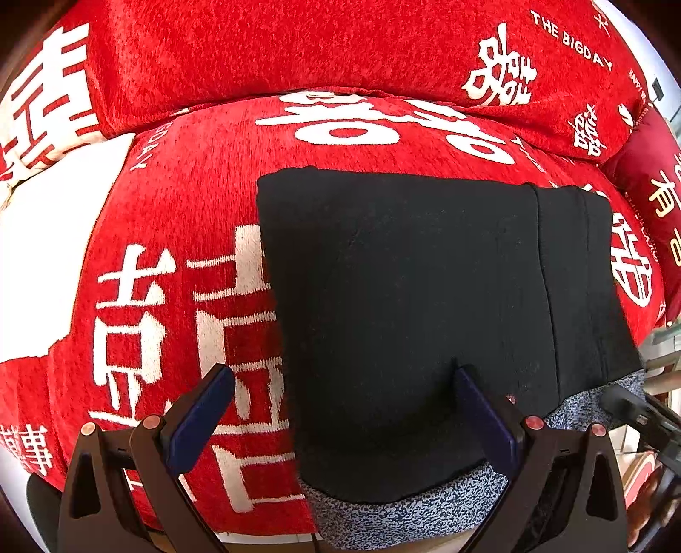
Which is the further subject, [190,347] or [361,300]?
[190,347]

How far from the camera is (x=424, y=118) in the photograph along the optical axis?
31.6 cm

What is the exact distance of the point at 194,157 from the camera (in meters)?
0.230

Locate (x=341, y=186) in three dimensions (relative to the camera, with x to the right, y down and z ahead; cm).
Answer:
(-0.1, -5.5, 13.2)

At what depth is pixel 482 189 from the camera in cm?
14.6

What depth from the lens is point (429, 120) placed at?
317 mm

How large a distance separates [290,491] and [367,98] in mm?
480

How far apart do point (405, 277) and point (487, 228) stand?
0.065m

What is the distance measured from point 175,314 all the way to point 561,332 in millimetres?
254

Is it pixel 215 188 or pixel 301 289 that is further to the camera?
pixel 215 188

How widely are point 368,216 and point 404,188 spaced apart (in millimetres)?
31

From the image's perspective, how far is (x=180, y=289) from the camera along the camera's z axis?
0.162m

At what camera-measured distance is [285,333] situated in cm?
11.5

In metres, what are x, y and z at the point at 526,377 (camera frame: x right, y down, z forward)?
(0.099, 0.047, 0.110)

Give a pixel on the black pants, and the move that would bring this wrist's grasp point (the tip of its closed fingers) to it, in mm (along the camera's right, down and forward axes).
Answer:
[408,306], offset (29, -27, -18)

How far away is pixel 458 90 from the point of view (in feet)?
1.064

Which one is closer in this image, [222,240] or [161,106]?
[222,240]

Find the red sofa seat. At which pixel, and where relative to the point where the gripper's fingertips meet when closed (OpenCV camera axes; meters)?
[178,212], offset (-0.143, -0.103, 0.060)

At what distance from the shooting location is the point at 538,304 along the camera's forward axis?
124 millimetres

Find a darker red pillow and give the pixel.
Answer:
[656, 191]
